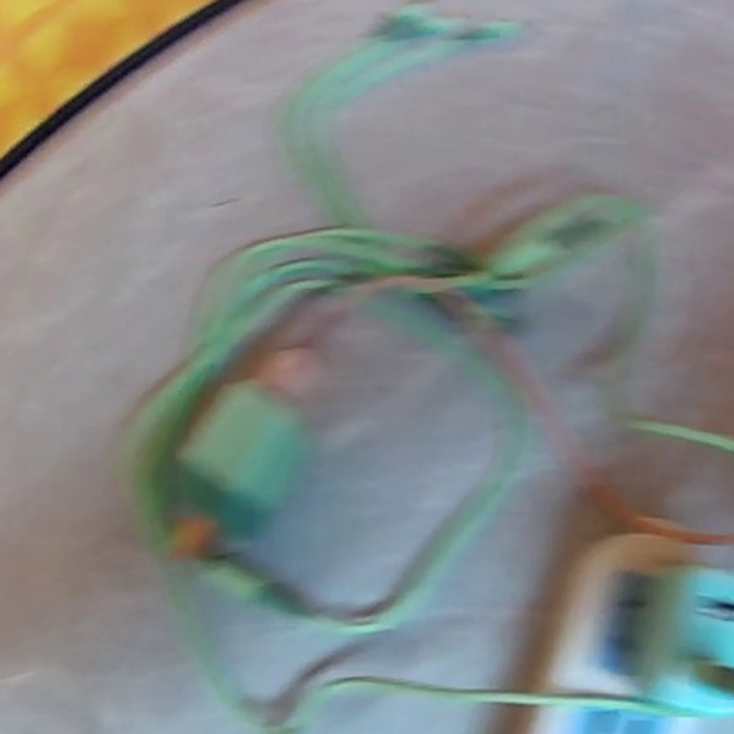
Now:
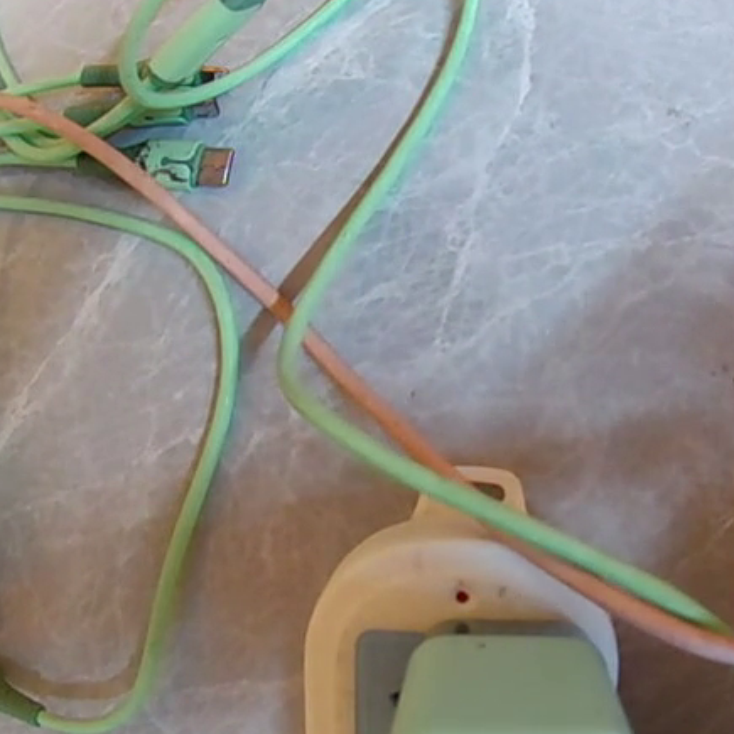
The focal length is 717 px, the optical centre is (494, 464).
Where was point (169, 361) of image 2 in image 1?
[468, 425]
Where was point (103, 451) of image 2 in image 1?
[414, 464]
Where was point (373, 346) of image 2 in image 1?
[585, 444]
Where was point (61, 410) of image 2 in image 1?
[387, 435]
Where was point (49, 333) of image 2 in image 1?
[386, 388]
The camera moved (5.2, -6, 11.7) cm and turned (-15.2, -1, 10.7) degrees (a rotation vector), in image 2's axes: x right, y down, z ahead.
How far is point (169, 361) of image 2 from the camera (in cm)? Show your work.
In image 1: (468, 425)
Lens distortion: too large to triangulate
Depth: about 13.3 cm
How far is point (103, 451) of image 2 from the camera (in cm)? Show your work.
In image 1: (414, 464)
Lens distortion: too large to triangulate
Depth: about 13.4 cm
